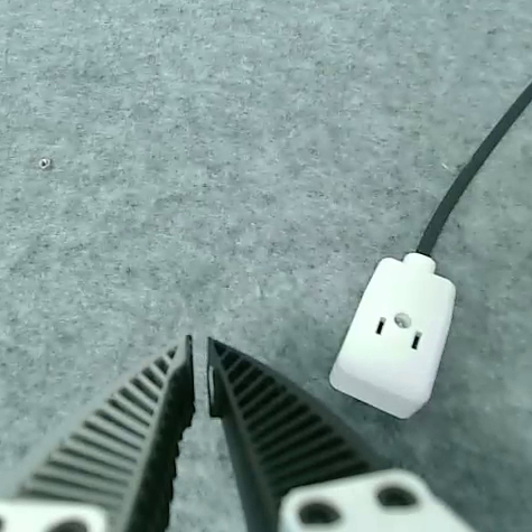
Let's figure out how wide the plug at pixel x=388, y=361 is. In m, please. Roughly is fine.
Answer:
0.03m
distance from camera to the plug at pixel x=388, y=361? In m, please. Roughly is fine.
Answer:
0.16m
